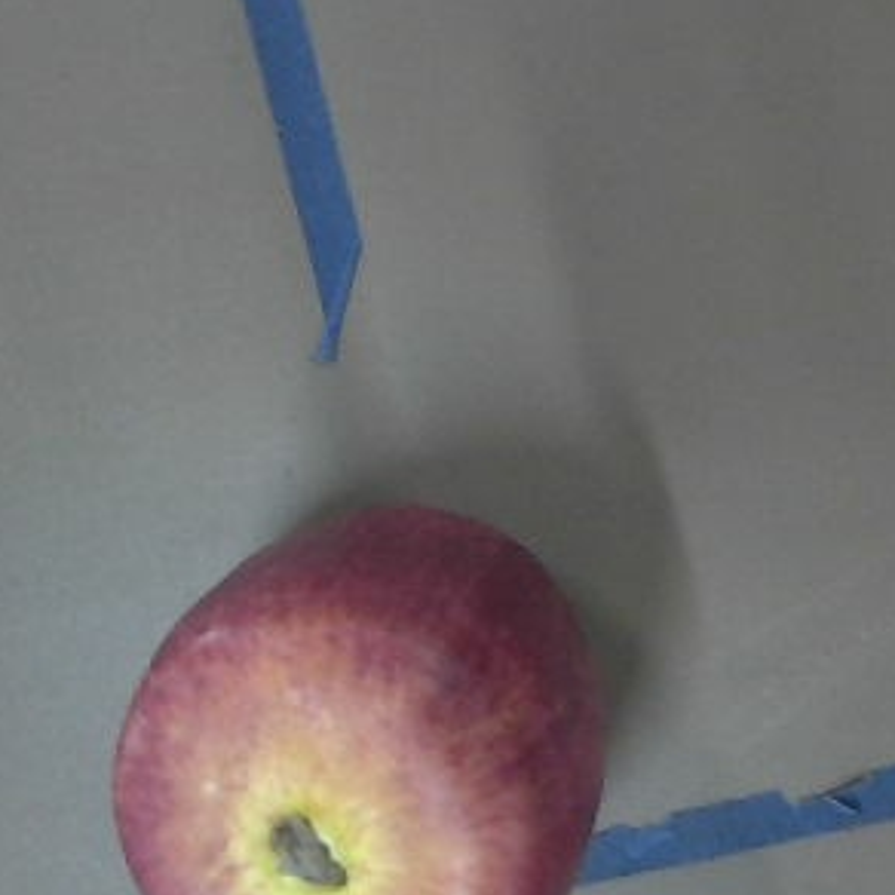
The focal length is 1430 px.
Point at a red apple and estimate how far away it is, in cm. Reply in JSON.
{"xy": [357, 752], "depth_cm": 19.4}
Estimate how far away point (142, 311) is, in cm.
25.4
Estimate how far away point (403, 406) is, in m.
0.252
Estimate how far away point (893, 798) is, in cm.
25.4
